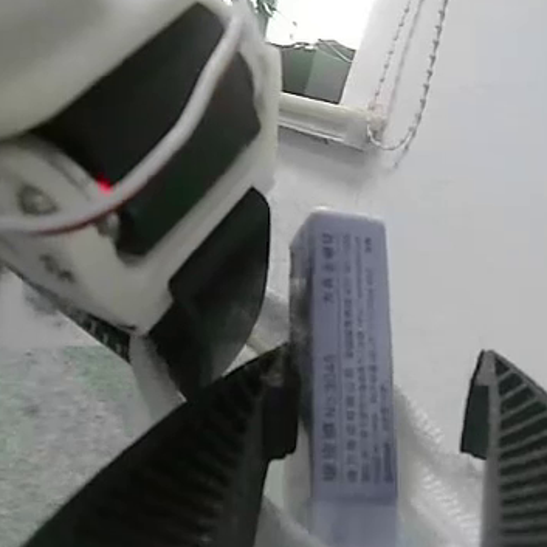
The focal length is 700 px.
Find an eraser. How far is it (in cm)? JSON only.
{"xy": [343, 366], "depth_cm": 12.2}
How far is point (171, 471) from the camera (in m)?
0.094
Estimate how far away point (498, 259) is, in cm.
50.9
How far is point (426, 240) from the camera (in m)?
0.558
